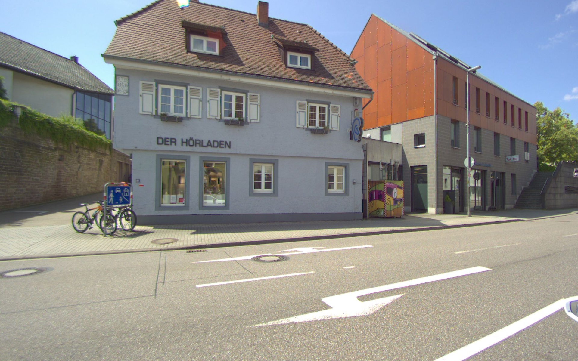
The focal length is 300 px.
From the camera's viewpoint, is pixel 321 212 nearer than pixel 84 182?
Yes

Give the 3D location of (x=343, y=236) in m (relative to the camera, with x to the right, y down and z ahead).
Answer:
(1.82, 1.77, 10.26)

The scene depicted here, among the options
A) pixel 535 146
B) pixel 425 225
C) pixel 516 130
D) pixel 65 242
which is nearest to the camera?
pixel 65 242

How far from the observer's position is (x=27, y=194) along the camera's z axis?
54.3 feet

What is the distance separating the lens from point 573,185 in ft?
106

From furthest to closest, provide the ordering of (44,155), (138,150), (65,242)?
(44,155) > (138,150) > (65,242)

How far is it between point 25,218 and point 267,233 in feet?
34.2

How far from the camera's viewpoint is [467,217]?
15.4 m

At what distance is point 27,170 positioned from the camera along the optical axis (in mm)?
16392

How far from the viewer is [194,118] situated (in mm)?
11594

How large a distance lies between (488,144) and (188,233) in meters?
23.6

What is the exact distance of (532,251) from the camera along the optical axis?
706 centimetres

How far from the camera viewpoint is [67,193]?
20.8m

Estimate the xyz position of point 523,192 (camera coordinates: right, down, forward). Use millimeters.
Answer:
(20594, 820, 26328)

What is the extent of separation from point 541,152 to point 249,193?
3886 cm

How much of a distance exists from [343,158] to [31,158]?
17283mm

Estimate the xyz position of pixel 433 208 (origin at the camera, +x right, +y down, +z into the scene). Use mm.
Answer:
(8825, 1530, 18321)

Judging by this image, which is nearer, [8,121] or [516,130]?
[8,121]

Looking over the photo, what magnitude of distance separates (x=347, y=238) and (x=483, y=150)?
18530mm

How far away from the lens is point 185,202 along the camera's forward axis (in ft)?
38.0

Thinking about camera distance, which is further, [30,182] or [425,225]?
[30,182]

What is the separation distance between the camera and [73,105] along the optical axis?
30083mm

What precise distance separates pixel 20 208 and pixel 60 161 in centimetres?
578
